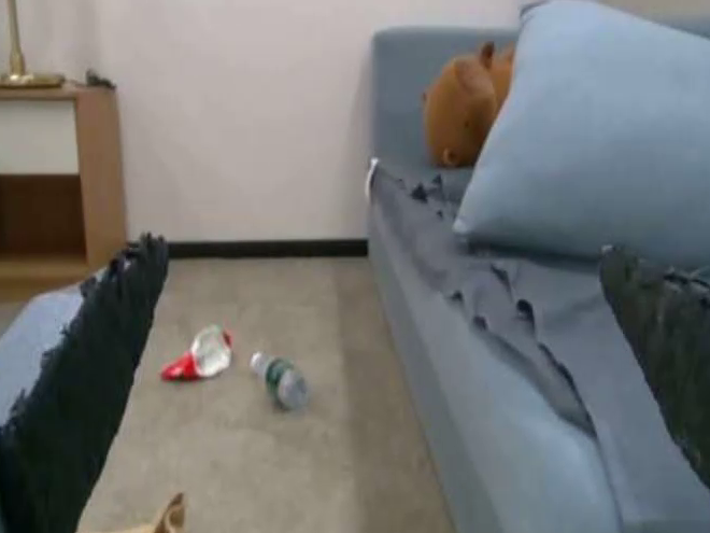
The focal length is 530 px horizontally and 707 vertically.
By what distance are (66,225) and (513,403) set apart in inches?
63.62

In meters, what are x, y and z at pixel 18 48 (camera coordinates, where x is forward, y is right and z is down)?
(1.423, -0.944, -0.458)

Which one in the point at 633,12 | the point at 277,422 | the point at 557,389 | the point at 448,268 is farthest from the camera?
the point at 633,12

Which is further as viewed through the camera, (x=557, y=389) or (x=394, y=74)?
(x=394, y=74)

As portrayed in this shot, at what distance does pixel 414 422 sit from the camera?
102.6 cm

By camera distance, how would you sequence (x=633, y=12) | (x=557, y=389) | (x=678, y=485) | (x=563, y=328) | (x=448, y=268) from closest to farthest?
(x=678, y=485)
(x=557, y=389)
(x=563, y=328)
(x=448, y=268)
(x=633, y=12)

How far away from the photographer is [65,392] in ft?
0.261

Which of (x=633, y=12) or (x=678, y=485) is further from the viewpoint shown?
(x=633, y=12)

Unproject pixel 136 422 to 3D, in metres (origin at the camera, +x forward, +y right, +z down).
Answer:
(0.987, -0.419, 0.224)

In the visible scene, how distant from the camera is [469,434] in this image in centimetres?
53.7

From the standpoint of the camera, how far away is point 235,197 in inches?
69.89

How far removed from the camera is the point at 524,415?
0.434 m

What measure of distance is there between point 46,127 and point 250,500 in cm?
99.4

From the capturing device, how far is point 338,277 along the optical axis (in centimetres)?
167.1

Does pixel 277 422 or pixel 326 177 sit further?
pixel 326 177

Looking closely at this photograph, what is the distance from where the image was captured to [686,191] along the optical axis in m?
0.639

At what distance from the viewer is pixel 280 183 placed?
1.785m

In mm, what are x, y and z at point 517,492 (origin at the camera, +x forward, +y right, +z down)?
(425, 131, 136)

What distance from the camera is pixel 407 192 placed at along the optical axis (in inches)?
41.77

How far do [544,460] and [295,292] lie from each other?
120.7 centimetres

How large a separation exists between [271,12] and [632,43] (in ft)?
3.892

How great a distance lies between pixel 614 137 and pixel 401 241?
0.404 m

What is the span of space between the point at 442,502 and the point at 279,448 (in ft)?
0.975
